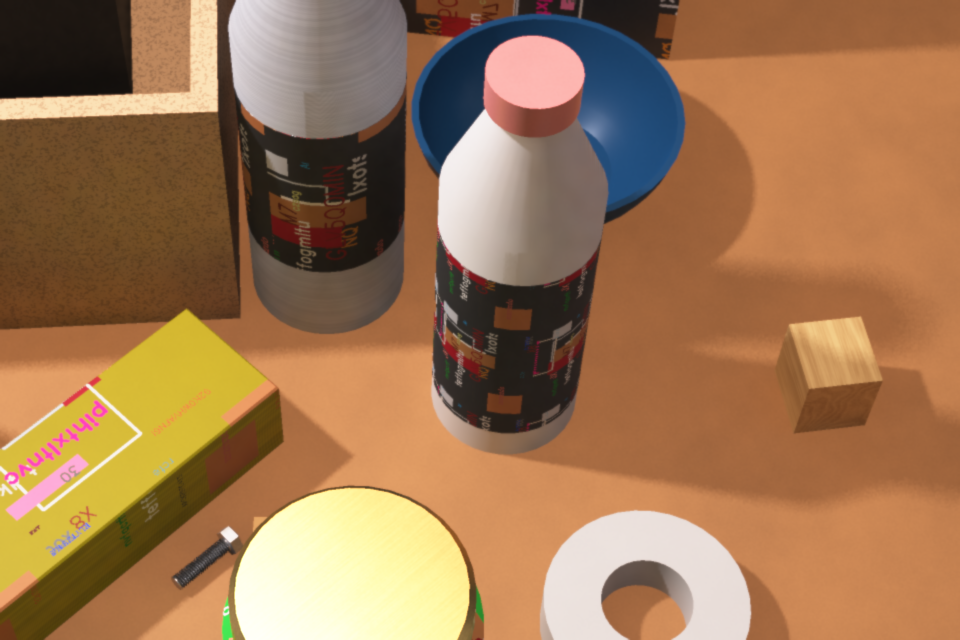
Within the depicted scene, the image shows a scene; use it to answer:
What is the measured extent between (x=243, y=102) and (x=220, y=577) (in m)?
0.168

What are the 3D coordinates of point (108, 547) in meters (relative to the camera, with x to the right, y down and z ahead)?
(-0.127, 0.078, 0.618)

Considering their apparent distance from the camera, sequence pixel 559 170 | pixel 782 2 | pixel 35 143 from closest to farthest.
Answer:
1. pixel 559 170
2. pixel 35 143
3. pixel 782 2

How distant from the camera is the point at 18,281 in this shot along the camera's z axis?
0.675 m

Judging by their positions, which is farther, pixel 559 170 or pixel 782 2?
pixel 782 2

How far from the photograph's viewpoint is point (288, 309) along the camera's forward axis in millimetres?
696

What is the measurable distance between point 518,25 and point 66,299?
0.218 metres

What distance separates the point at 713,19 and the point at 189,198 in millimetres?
283

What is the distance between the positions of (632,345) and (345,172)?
0.146 metres

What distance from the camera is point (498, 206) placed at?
1.863 ft

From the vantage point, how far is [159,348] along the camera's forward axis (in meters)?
0.650

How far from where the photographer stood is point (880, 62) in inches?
31.54

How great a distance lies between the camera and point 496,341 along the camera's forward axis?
24.25 inches

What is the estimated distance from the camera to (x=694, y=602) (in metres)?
0.622

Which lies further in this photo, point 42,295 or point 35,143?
point 42,295

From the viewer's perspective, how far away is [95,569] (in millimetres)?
621

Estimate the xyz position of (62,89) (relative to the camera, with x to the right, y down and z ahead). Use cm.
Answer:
(-17.3, -9.5, 74.8)
